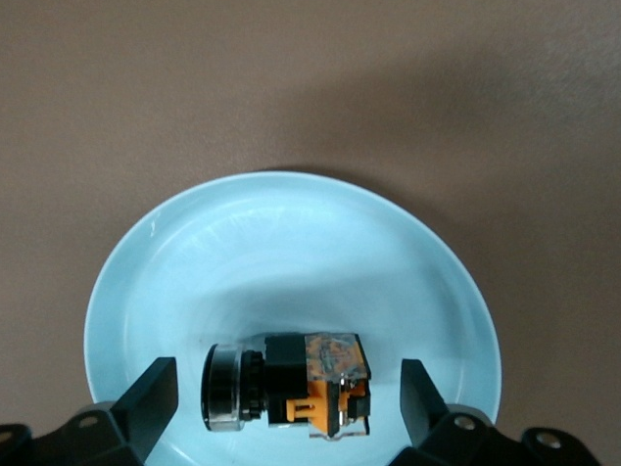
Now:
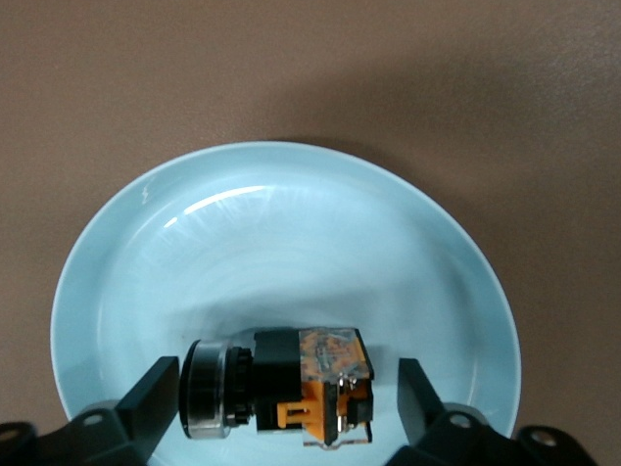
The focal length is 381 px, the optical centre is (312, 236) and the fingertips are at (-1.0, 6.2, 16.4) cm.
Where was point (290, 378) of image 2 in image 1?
[297, 378]
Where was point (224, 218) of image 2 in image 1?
[238, 235]
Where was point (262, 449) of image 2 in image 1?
[273, 441]
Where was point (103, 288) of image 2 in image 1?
[129, 298]
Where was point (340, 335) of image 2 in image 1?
[341, 339]
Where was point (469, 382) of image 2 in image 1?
[458, 379]
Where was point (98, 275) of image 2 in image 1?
[125, 287]
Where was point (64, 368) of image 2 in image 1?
[95, 370]
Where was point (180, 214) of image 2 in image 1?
[199, 232]
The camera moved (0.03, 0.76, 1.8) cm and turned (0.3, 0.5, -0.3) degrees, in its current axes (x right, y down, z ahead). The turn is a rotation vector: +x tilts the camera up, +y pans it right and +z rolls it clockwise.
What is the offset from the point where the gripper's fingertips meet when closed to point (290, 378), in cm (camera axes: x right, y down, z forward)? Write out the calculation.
In image 1: (297, 378)
Lens distortion: small
With the camera's turn undone = (297, 378) rotated by (-0.3, -0.5, 0.3) degrees = (293, 380)
Parallax in x = 293 − 290 = 3 px, too small to triangulate
Depth ≈ 12.9 cm
Right of the camera = (x − centre x) × depth ÷ focal length = (290 − 312) × 12.9 ÷ 381 = -0.7 cm
Down from the camera = (y − centre y) × depth ÷ focal length = (378 − 236) × 12.9 ÷ 381 = 4.8 cm
Offset = (right, down, depth) − fingertips = (-0.7, 4.8, 12.9) − (-1.0, 6.2, 16.4) = (0.3, -1.4, -3.5) cm
If I closed now, would that point be between the fingertips? maybe
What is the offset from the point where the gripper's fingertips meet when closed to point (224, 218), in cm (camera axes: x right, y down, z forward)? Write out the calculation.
In image 1: (238, 235)
Lens distortion: small
With the camera's turn undone = (238, 235) rotated by (-0.3, -0.5, 0.3) degrees = (235, 237)
Parallax in y = 237 − 218 = 19 px
Pixels from centre = 237 − 236 = 1 px
Depth = (focal length × move down − pixels from centre × move ahead) ÷ parallax = (381 × 0.76 − 1 × 1.8) ÷ 19 = (289.56 − 1.8) ÷ 19 = 287.76 ÷ 19 = 15.1 cm
Right of the camera = (x − centre x) × depth ÷ focal length = (224 − 312) × 15.1 ÷ 381 = -3.5 cm
Down from the camera = (y − centre y) × depth ÷ focal length = (218 − 236) × 15.1 ÷ 381 = -0.7 cm
Offset = (right, down, depth) − fingertips = (-3.5, -0.7, 15.1) − (-1.0, 6.2, 16.4) = (-2.5, -6.9, -1.3) cm
If I closed now, would that point be between the fingertips? no
